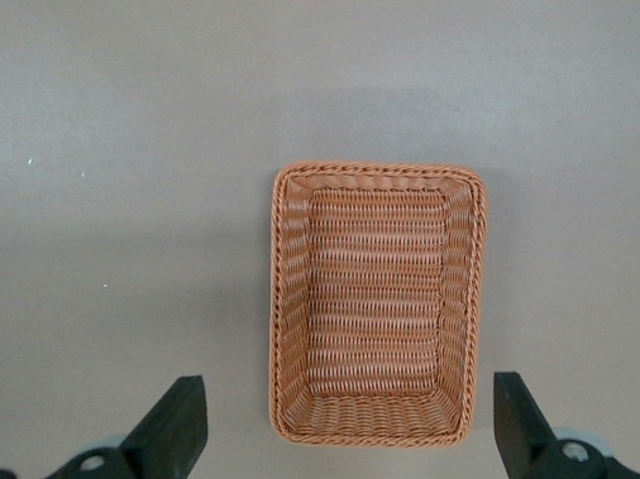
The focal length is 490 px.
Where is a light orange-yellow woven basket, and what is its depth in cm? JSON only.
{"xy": [377, 243], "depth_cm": 61.9}
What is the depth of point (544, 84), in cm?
60.0
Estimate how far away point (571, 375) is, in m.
0.643
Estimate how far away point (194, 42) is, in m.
0.592
